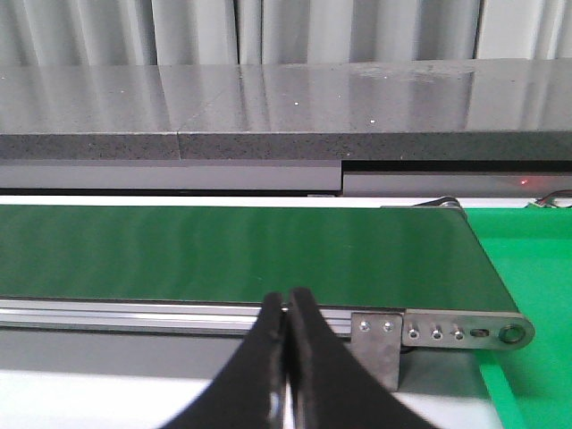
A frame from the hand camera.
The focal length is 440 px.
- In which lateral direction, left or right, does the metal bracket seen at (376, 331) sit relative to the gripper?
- Right
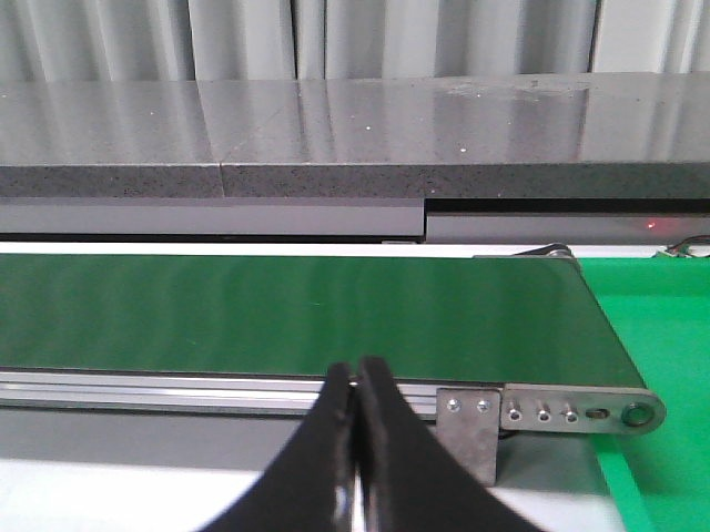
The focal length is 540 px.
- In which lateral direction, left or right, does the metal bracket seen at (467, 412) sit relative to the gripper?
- Right
